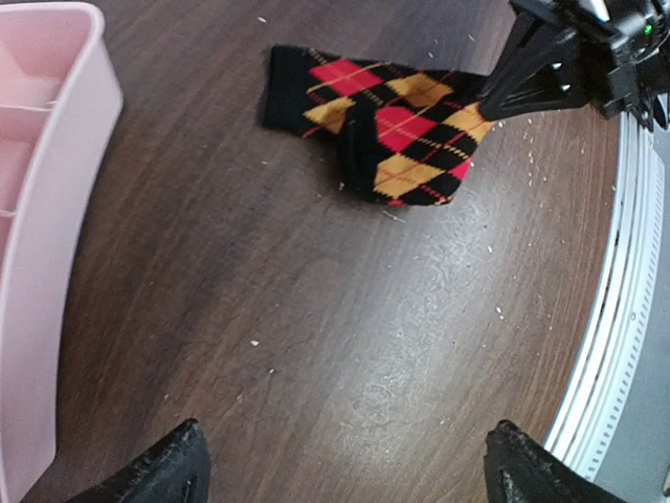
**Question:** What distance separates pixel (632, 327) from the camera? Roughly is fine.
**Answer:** 32 centimetres

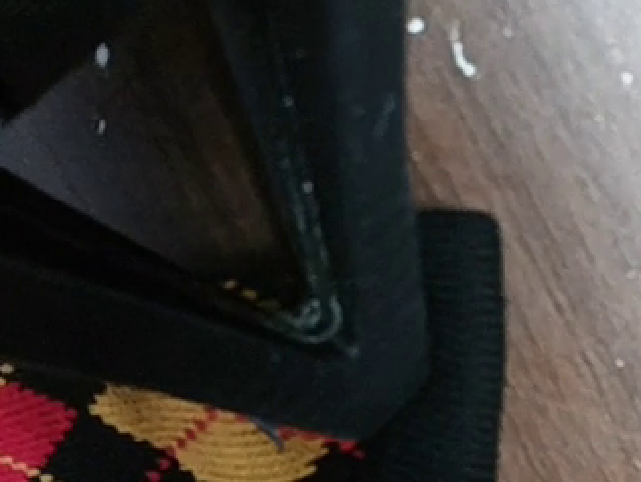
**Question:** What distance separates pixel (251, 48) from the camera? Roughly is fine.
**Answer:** 7 centimetres

